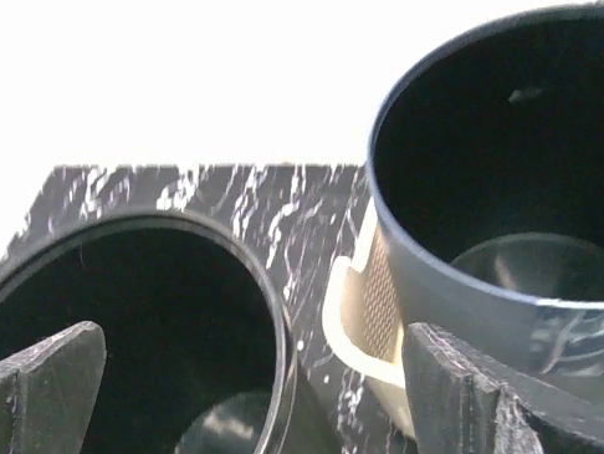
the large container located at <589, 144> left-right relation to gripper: right
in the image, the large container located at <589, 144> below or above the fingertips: above
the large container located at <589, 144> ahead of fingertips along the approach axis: 0.252 metres
